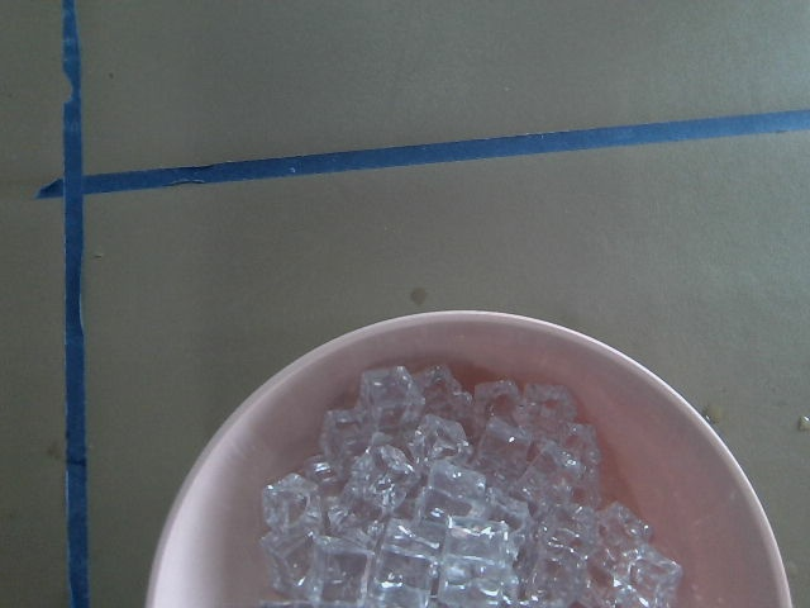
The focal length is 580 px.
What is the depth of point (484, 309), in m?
0.293
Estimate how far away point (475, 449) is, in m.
0.244
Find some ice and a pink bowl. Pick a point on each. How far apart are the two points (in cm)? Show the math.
Ice: pixel (342, 564), depth: about 23.7 cm
Pink bowl: pixel (671, 469), depth: about 21.2 cm
Difference in the image plane: about 13.0 cm
Depth difference = 23.7 - 21.2 = 2.5 cm
Distance = sqrt(difference in the image plane^2 + depth difference^2) = sqrt(13.0^2 + 2.5^2) = 13.2 cm
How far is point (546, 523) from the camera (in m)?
0.241
